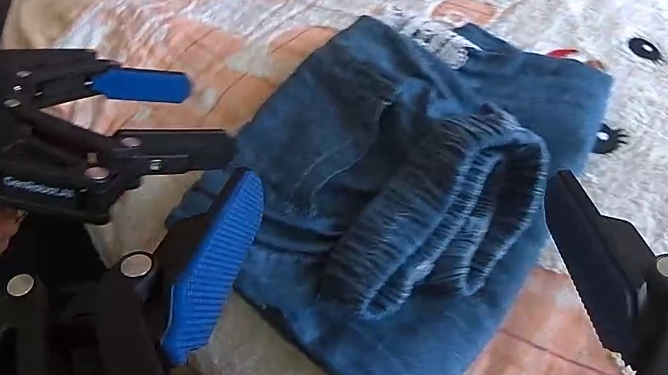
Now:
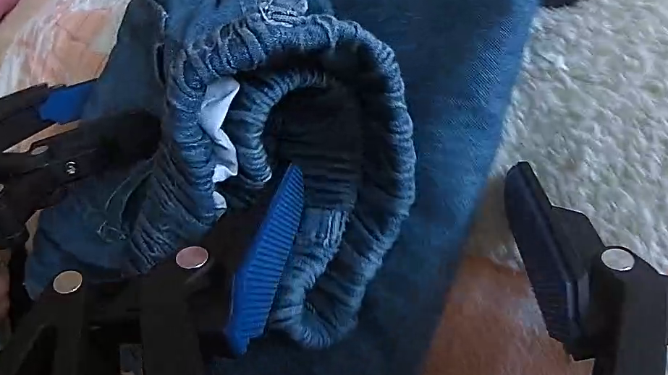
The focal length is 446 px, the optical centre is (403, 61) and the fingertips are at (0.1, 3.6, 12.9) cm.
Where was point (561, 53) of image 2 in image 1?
[595, 175]
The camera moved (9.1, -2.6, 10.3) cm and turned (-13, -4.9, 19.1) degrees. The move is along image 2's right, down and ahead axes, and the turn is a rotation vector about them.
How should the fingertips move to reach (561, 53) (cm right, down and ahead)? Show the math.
Same point in image 1: (595, 175)
Lens distortion: too large to triangulate
Estimated depth ≈ 12.6 cm
Right of the camera ≈ 4.7 cm
Down from the camera ≈ -0.2 cm
Offset = (right, down, depth) − fingertips = (4.7, -0.2, 12.6) − (0.1, 3.6, 12.9) = (4.6, -3.8, -0.3) cm
Between the fingers? no
